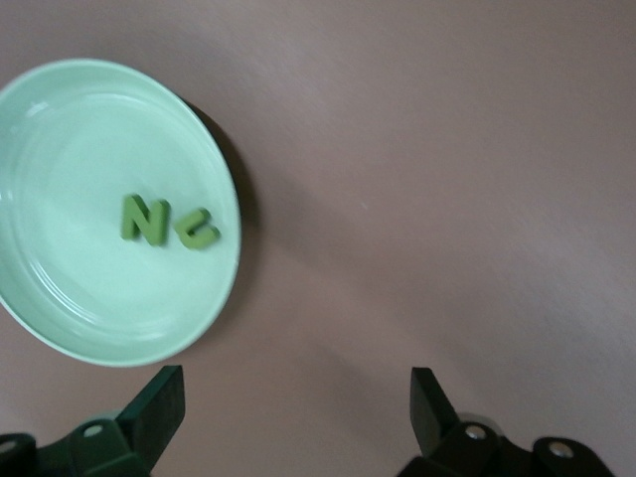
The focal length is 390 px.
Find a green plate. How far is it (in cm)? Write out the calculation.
Pixel: (79, 138)
Edge pixels: (120, 65), (120, 366)
Apparent size = 366 − 65 = 301 px
True size ≈ 19.6 cm
Depth = focal length × true size / apparent size = 390 × 19.6 / 301 = 25.4 cm
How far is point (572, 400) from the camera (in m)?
0.245
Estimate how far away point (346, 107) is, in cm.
23.4
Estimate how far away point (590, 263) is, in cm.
22.9
